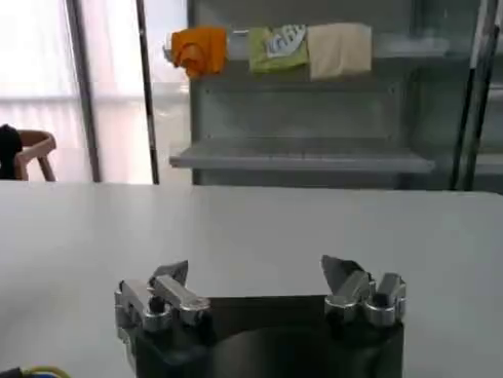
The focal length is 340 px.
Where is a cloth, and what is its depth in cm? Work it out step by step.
Location: (340, 43)
Edges: (309, 53), (370, 47)
Apparent span = sqrt((370 - 309)^2 + (53 - 47)^2) = 61 px
Actual span: about 18.6 cm
Depth = focal length * actual span / apparent span = 340 * 18.6 / 61 = 103.7 cm
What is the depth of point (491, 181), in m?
1.406
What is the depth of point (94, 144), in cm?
193.9
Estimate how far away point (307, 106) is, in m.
1.467
